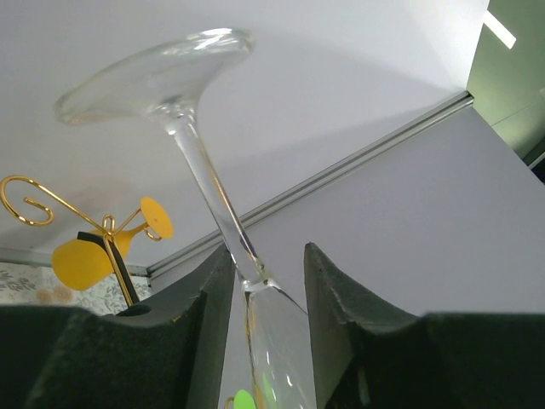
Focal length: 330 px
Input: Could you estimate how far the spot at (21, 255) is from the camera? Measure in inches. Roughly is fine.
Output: 23 inches
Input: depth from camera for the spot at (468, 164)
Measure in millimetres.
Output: 767 millimetres
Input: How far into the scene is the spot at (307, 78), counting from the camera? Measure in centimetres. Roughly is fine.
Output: 52 centimetres
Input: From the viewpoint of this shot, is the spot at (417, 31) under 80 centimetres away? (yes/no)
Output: yes
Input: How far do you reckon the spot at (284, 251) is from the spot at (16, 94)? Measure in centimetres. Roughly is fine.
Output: 63 centimetres
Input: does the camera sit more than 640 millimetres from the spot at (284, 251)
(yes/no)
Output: yes
